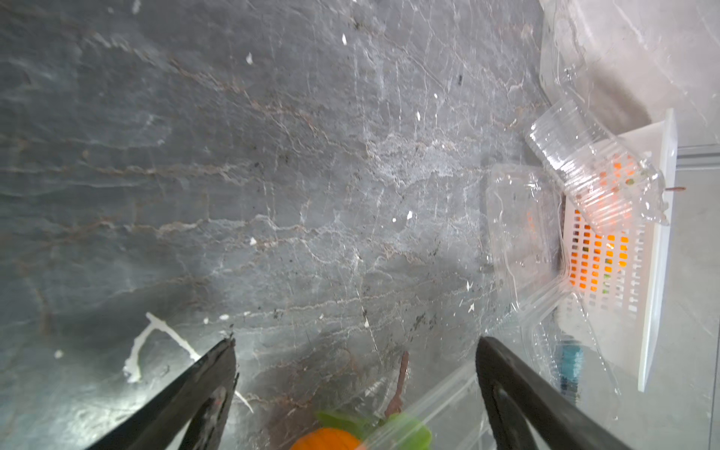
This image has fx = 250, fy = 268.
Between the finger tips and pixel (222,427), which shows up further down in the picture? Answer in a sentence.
Pixel (222,427) is further down in the picture.
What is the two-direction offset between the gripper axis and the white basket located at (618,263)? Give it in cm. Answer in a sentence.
You'd move 35.4 cm to the right and 12.2 cm down.
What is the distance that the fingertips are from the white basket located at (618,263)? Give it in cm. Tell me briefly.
43.2 cm from the fingertips.
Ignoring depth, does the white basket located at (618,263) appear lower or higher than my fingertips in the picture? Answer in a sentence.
The white basket located at (618,263) is higher in the picture.
